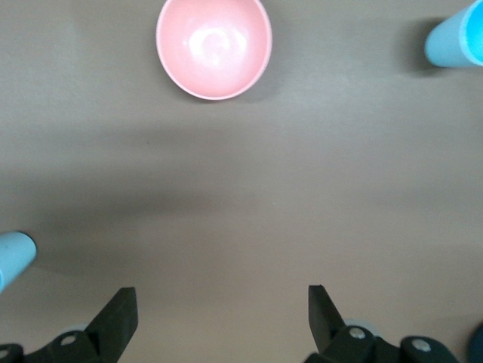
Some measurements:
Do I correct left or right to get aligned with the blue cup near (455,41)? right
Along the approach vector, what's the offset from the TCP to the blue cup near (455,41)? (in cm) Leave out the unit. 19.1
